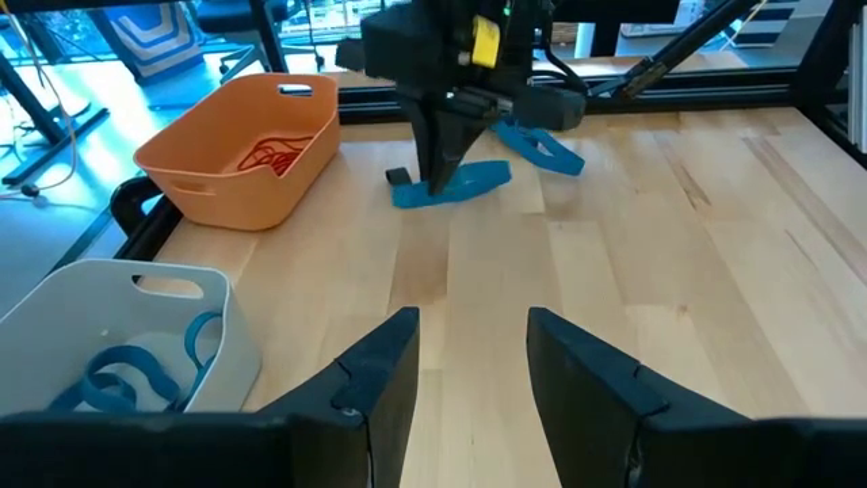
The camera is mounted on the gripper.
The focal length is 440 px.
<question>Is the width of the orange basket above 90mm?</question>
<answer>yes</answer>
